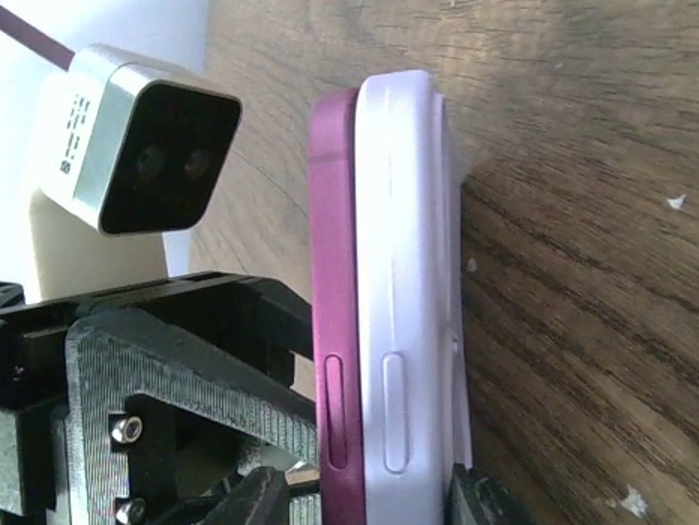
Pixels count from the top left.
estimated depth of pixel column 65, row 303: 15.4 cm.
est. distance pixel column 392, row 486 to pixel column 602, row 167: 7.6 cm.
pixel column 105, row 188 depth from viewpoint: 14.1 cm.
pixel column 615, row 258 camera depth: 11.4 cm.
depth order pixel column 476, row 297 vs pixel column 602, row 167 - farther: Pixel column 476, row 297.
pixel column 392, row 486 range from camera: 8.5 cm.
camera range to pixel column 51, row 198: 15.0 cm.
